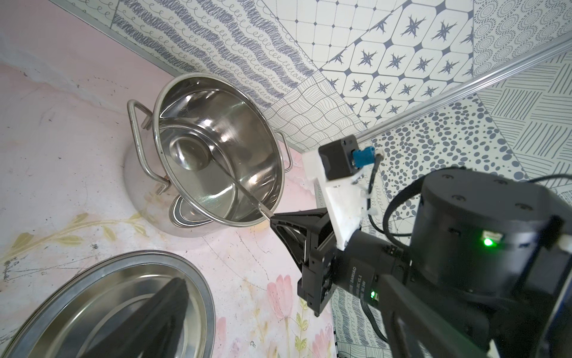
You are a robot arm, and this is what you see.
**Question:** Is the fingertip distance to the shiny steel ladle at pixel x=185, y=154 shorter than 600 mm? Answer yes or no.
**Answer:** yes

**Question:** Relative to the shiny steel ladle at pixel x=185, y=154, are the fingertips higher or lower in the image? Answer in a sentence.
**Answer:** In the image, the fingertips appear lower than the shiny steel ladle at pixel x=185, y=154.

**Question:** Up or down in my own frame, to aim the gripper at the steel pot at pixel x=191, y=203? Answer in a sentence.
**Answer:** In the gripper's frame, pointing straight at the steel pot at pixel x=191, y=203 requires the gripper to move down.

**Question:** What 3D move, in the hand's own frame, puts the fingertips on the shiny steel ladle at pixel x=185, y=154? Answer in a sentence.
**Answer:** The fingertips will meet the shiny steel ladle at pixel x=185, y=154 after a gripper-frame move of 6.8 in left, 1.8 in down and 10.8 in forward.

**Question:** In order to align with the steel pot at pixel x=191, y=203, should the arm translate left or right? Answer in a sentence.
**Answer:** With respect to the fingers, the steel pot at pixel x=191, y=203 is located on the left.

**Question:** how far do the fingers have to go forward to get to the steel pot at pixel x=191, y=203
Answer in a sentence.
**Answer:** The approach-axis offset between the TCP and the steel pot at pixel x=191, y=203 is 6.2 in.

